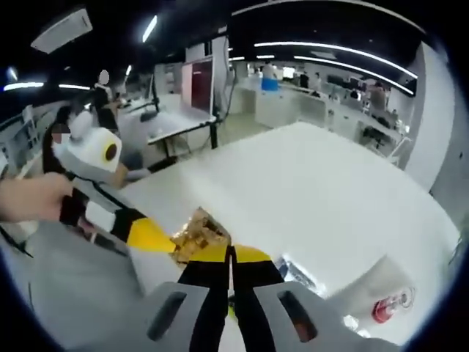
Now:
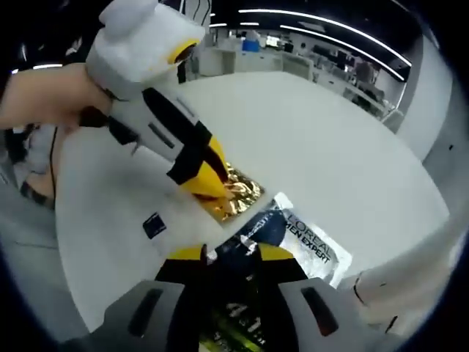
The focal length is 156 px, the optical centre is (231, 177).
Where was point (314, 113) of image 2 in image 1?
[321, 178]
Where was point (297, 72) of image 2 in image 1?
[314, 112]
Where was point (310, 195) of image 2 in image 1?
[304, 251]
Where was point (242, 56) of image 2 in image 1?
[262, 96]
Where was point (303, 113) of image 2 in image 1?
[312, 180]
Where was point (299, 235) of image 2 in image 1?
[294, 274]
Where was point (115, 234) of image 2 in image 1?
hidden
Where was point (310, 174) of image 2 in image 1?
[307, 237]
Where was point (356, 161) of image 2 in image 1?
[347, 220]
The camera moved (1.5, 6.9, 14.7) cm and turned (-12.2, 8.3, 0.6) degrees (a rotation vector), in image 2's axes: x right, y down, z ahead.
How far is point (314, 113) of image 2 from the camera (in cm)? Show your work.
Same point in image 1: (321, 178)
Lens distortion: too large to triangulate
Depth by eye ≈ 35.6 cm
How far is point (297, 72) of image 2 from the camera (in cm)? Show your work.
Same point in image 1: (314, 112)
Lens distortion: too large to triangulate
Depth by eye ≈ 141.1 cm
